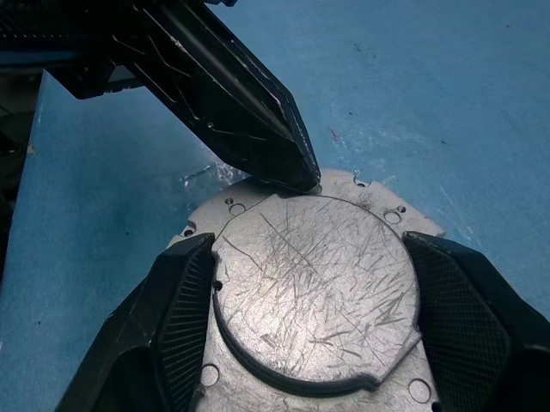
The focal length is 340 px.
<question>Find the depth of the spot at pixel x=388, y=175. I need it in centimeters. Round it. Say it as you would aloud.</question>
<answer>Seventeen centimetres</answer>
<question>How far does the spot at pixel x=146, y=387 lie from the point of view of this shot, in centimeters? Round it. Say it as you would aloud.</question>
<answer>Six centimetres</answer>
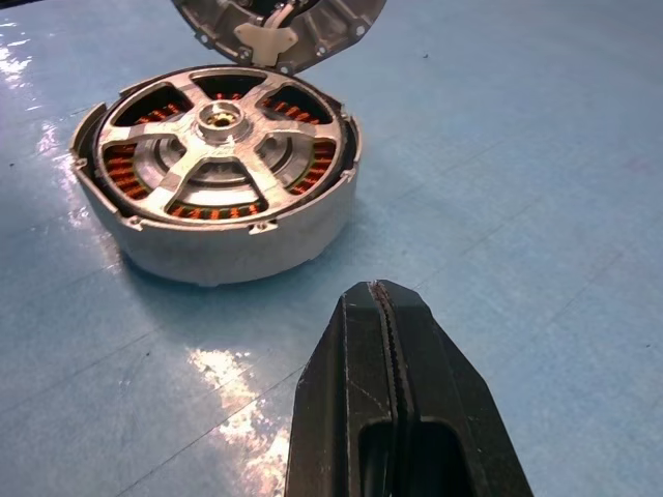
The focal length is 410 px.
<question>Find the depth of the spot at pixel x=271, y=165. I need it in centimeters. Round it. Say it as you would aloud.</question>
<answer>Fourteen centimetres</answer>
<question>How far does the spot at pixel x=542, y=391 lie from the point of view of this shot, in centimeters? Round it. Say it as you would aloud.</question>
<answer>Thirteen centimetres</answer>
